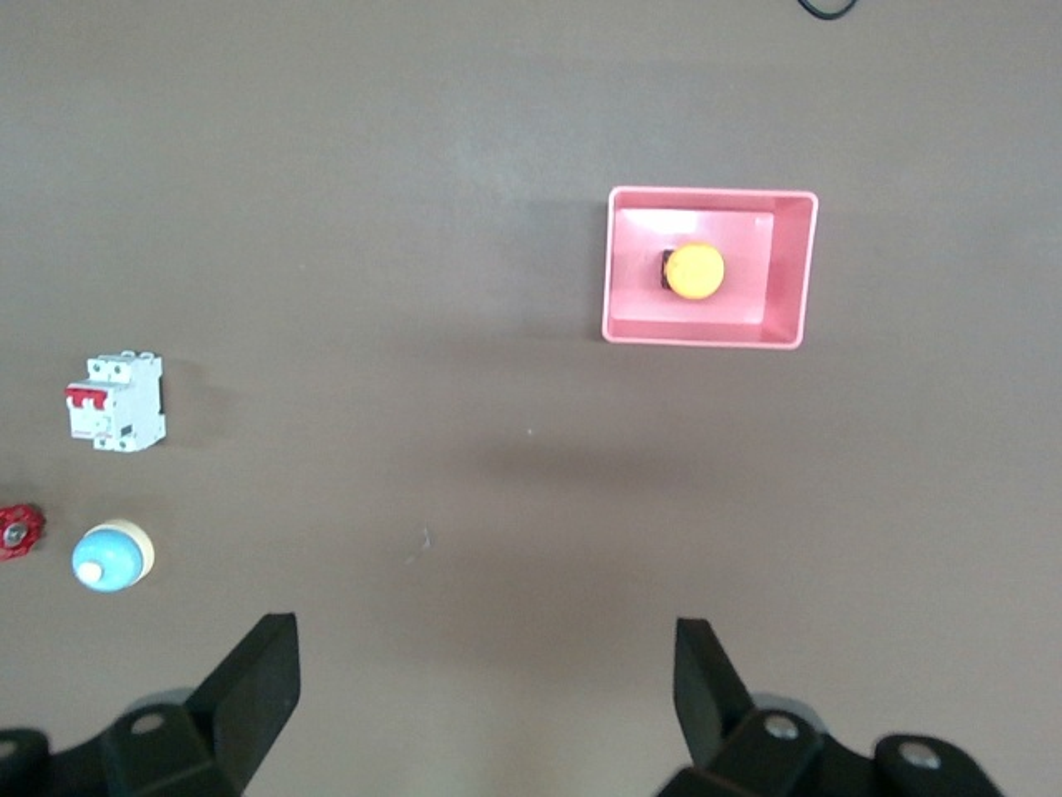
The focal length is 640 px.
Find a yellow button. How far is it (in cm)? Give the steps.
Location: (694, 269)
Endpoints: (664, 270), (724, 270)
Apparent size = 724 - 664 = 60 px
True size: about 4.1 cm
Distance = focal length * true size / apparent size = 640 * 4.1 / 60 = 43.7 cm
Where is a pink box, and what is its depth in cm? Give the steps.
Location: (760, 231)
Endpoints: (606, 263), (808, 270)
Apparent size = sqrt((808 - 606)^2 + (270 - 263)^2) = 202 px
True size: about 15.4 cm
Distance = focal length * true size / apparent size = 640 * 15.4 / 202 = 48.8 cm
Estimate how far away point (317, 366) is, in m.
0.56
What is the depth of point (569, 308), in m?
0.54
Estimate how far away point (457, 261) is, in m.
0.53
